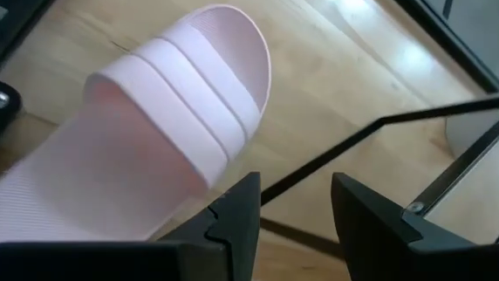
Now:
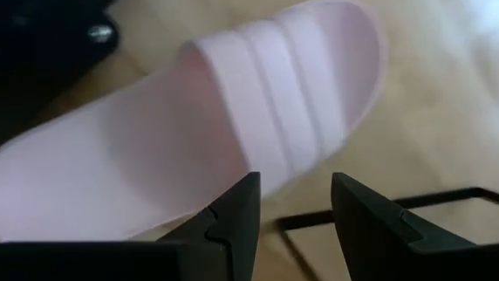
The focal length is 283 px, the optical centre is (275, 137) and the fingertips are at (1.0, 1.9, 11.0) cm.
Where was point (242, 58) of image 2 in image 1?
[151, 75]
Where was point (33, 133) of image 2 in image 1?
out of view
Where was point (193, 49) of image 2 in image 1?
[101, 79]
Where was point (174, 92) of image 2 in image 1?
[96, 126]
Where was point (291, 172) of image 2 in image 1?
[228, 159]
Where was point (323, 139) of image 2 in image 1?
[244, 124]
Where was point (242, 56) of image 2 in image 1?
[150, 73]
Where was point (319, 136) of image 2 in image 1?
[241, 124]
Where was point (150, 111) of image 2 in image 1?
[79, 151]
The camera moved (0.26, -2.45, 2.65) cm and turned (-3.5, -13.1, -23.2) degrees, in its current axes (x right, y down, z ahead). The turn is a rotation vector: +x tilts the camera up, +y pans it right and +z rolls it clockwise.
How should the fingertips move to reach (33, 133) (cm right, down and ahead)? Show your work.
Same point in image 1: out of view, so can't triangulate
Depth ≈ 14.2 cm
Right of the camera ≈ -12.3 cm
Down from the camera ≈ -0.2 cm
Offset = (right, down, depth) - fingertips = (-12.3, -0.2, 14.2) - (1.0, 1.9, 11.0) = (-13.3, -2.1, 3.2) cm
Between the fingers? no
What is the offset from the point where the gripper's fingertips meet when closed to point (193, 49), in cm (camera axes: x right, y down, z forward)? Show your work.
Same point in image 1: (101, 79)
Lens distortion: small
With the camera's turn undone = (101, 79) rotated by (3.5, 13.1, 23.2) degrees = (212, 20)
Disparity in y = 20 - 49 = -29 px
Pixels from centre = 20 - 137 = -117 px
Depth = (focal length × move down - pixels from centre × move ahead) / disparity = (283 × (-2.45) - (-117) × 2.65) / (-29) = (-693.35 - (-310.05)) / (-29) = -383.3 / (-29) = 13.2 cm
Right of the camera = (x - centre x) × depth / focal length = (193 - 275) × 13.2 / 283 = -3.8 cm
Down from the camera = (y - centre y) × depth / focal length = (49 - 137) × 13.2 / 283 = -4.1 cm
Offset = (right, down, depth) - fingertips = (-3.8, -4.1, 13.2) - (1.0, 1.9, 11.0) = (-4.8, -6.0, 2.2) cm
Between the fingers? no
